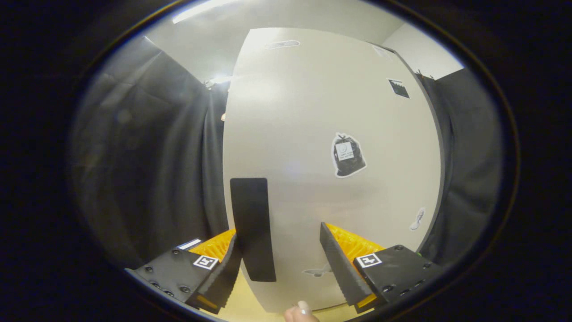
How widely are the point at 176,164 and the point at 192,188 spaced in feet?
0.560

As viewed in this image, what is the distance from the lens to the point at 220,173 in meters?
0.725

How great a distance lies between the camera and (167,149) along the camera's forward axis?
535mm

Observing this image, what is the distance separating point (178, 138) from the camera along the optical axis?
60.7cm

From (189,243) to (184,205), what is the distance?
30.0cm

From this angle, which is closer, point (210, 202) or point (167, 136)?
point (167, 136)

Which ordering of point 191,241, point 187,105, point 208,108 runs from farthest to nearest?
point 208,108, point 187,105, point 191,241

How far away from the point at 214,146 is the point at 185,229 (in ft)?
1.834

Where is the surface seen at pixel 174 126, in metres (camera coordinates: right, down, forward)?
(-0.608, -0.245, 0.565)

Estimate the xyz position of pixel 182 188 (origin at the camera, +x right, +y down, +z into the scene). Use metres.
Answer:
(-0.564, 0.130, 0.612)

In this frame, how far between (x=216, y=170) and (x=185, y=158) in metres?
0.208

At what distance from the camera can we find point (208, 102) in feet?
2.765

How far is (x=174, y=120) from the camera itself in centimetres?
56.3

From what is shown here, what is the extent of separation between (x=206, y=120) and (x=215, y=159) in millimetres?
335

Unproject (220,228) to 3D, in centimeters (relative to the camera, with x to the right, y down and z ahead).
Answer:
(-38.2, 39.1, 67.6)

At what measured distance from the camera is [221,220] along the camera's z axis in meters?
0.678

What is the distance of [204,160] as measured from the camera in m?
0.738

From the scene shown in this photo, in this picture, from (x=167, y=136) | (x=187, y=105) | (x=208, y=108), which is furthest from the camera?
(x=208, y=108)

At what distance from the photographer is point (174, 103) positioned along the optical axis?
53.7 cm

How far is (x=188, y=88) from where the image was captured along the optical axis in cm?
63.0

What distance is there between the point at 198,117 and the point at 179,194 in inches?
21.52

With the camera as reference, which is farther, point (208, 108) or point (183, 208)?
point (208, 108)
